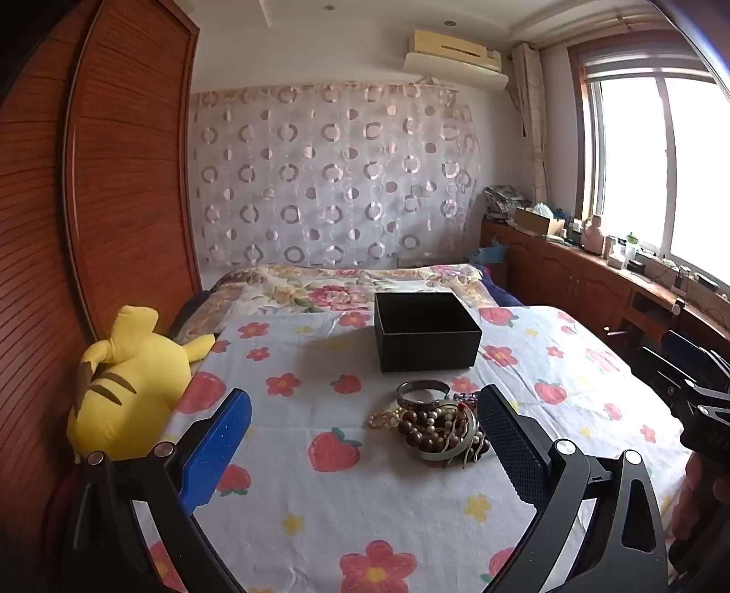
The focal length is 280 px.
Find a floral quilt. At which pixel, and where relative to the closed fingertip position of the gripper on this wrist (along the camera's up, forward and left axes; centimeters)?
(347,288), offset (14.1, 120.9, 8.1)

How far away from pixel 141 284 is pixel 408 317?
90.3 centimetres

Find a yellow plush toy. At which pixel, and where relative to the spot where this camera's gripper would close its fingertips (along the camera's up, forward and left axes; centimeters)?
(130, 381), offset (-11.5, 29.2, 49.1)

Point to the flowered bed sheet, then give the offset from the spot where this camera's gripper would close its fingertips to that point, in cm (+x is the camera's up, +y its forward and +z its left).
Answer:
[320, 511], offset (-12.8, 5.2, 3.6)

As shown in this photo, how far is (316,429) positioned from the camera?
267 mm

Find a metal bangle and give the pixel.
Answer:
(422, 392)

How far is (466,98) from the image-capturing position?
5.722 ft

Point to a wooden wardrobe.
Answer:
[119, 183]

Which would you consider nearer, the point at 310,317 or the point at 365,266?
the point at 310,317

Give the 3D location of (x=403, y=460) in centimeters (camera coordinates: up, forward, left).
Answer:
(-14.0, 23.2, -3.6)

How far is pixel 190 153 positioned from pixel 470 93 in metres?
2.357

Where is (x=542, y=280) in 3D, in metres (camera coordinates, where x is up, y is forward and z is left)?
(0.198, 1.580, -1.173)

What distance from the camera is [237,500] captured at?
0.596 feet

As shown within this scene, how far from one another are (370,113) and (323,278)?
1.383 metres

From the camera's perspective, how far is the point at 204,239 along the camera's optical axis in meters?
1.972

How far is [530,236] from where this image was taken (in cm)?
164.9

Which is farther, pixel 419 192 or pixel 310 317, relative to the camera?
pixel 419 192

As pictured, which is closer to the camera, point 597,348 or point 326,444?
point 326,444

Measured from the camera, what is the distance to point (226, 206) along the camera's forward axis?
1903mm

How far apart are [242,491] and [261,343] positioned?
0.817 feet

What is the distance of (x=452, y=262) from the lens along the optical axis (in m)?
2.313

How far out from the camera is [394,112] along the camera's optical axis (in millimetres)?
1764
